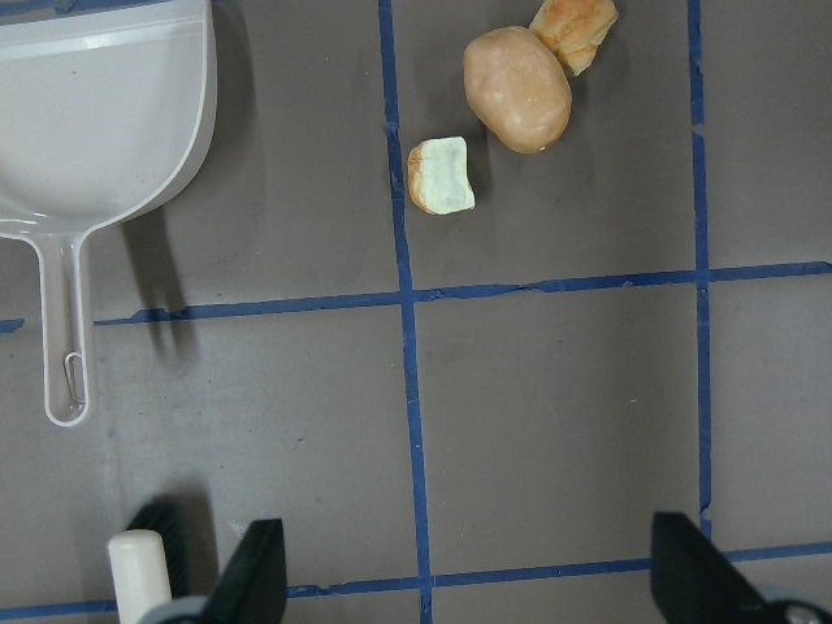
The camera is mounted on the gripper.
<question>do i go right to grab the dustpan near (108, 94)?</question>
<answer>No.</answer>
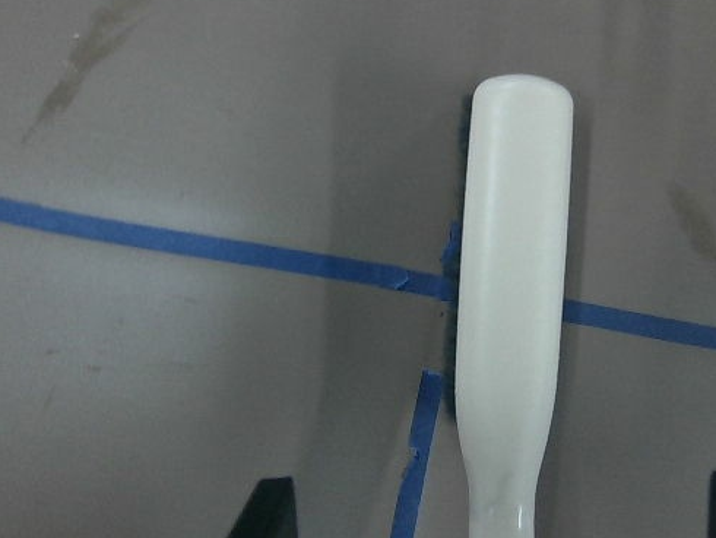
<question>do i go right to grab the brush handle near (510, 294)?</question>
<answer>Yes.</answer>
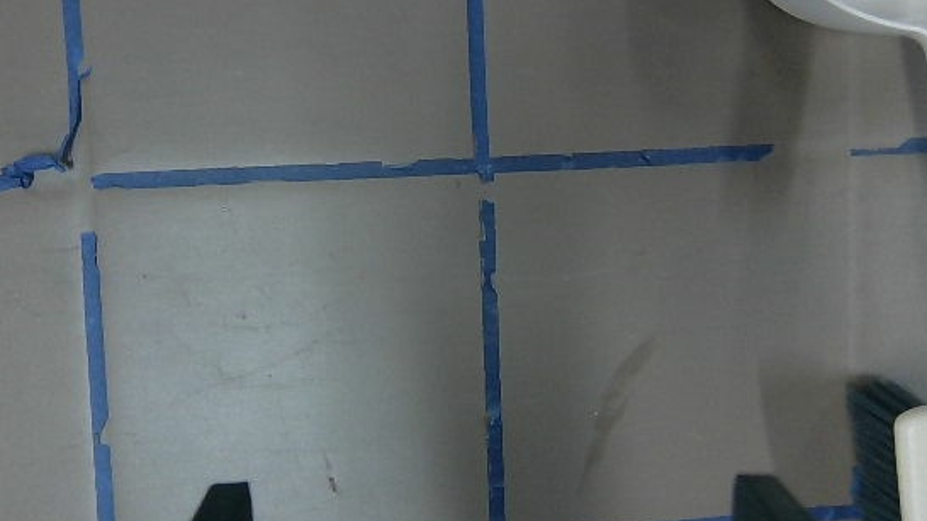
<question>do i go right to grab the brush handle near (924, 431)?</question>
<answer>Yes.</answer>
